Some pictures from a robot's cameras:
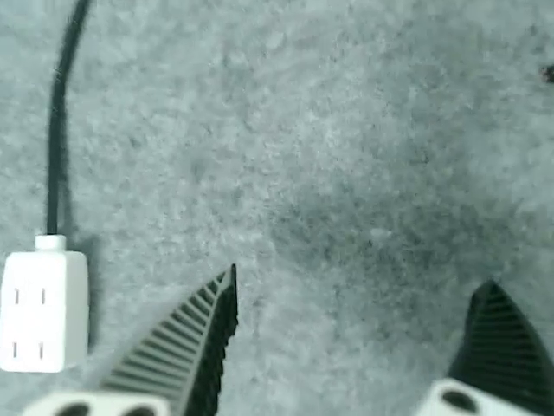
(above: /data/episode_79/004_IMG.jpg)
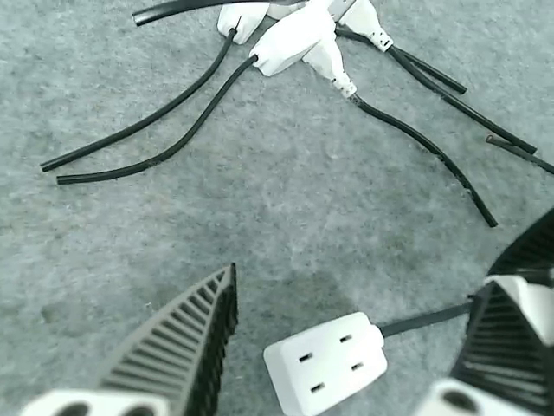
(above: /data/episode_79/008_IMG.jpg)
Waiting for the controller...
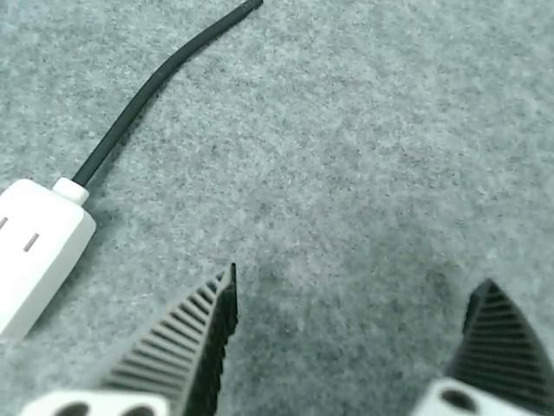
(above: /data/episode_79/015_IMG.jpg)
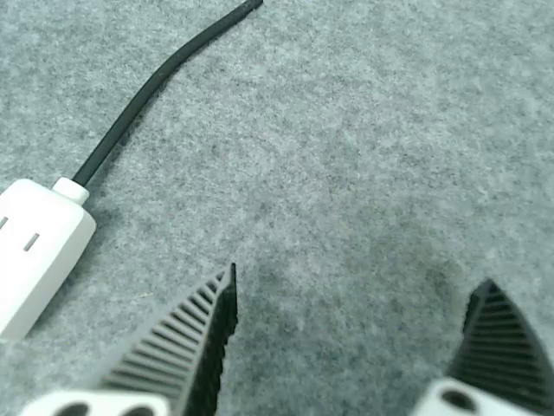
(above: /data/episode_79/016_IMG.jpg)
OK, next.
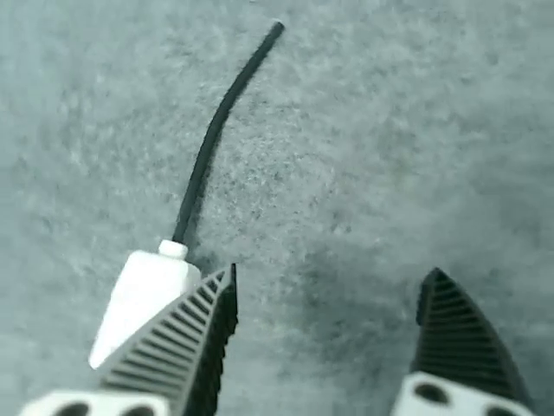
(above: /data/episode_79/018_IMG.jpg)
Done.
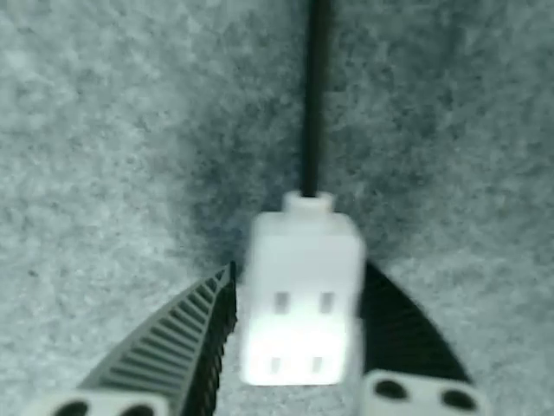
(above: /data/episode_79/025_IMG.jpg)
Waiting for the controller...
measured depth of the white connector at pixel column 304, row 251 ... 9.8 centimetres
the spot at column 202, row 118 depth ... 10.0 centimetres
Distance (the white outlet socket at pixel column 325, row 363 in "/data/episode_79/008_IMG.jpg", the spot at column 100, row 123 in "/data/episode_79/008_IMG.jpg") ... 15.5 centimetres
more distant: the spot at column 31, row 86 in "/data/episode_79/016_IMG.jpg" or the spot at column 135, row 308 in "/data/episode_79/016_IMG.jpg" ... the spot at column 31, row 86 in "/data/episode_79/016_IMG.jpg"
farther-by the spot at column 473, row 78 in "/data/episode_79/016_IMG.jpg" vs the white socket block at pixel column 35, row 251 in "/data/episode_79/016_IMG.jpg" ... 7.7 centimetres
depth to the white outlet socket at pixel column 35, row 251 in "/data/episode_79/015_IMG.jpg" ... 12.8 centimetres
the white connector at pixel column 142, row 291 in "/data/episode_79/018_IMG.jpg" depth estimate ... 15.9 centimetres
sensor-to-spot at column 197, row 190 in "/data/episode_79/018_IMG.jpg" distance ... 19.1 centimetres
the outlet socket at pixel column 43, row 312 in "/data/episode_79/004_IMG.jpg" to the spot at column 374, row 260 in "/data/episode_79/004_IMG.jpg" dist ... 14.1 centimetres
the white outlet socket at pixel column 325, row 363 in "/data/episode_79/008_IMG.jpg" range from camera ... 16.0 centimetres
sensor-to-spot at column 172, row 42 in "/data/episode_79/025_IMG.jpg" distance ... 9.2 centimetres
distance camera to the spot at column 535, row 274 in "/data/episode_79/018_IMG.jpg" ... 15.8 centimetres
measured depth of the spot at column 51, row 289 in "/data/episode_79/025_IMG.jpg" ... 11.8 centimetres
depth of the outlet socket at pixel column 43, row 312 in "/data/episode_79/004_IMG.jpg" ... 16.3 centimetres
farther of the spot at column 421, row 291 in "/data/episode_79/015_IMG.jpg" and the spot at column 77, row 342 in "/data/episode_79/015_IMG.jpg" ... the spot at column 421, row 291 in "/data/episode_79/015_IMG.jpg"
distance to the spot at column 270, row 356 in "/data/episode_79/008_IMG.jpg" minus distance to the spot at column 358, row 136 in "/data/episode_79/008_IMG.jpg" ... -8.1 centimetres
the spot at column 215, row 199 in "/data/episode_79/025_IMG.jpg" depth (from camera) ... 11.0 centimetres
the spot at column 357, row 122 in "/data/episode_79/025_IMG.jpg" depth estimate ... 10.4 centimetres
